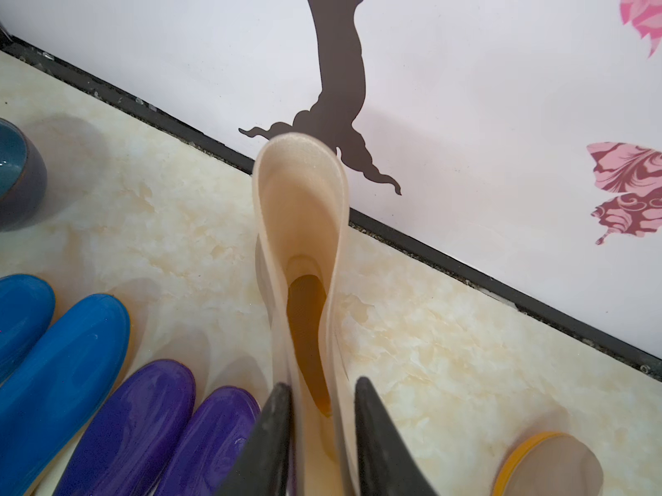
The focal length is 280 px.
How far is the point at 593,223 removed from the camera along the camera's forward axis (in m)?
0.321

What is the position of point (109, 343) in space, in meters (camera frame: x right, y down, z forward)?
(-0.229, 0.091, 0.283)

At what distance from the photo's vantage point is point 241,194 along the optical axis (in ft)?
1.315

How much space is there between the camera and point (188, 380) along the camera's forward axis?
28.5 centimetres

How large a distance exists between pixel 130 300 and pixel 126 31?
325 millimetres

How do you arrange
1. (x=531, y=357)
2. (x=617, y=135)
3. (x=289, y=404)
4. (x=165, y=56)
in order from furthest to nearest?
(x=531, y=357)
(x=165, y=56)
(x=617, y=135)
(x=289, y=404)

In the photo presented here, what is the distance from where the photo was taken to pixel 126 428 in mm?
252

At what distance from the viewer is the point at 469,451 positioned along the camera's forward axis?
33.9cm

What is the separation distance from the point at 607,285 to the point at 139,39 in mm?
689

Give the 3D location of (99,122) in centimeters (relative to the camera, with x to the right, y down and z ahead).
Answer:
(-34.9, -17.6, 40.2)

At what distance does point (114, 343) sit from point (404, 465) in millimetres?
334

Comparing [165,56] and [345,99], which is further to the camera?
[165,56]

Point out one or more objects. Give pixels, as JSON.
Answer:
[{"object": "beige boot", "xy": [301, 201]}]

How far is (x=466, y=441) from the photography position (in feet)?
1.123

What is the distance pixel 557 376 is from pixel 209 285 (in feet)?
1.545

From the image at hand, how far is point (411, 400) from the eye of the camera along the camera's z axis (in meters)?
0.347

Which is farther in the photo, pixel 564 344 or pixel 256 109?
pixel 564 344

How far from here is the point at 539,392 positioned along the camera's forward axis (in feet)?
1.234
